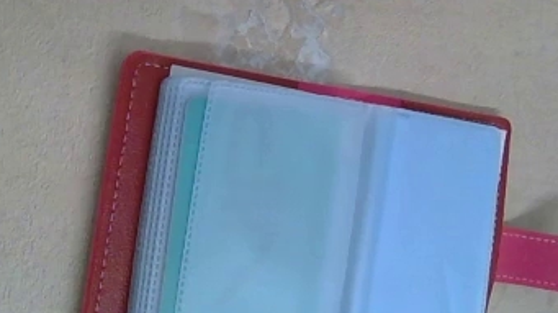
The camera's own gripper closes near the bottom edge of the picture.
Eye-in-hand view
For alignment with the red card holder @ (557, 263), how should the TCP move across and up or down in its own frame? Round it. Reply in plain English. The gripper should go 12 cm to the right and 10 cm down.
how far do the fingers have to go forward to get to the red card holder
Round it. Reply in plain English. That'd be 12 cm.
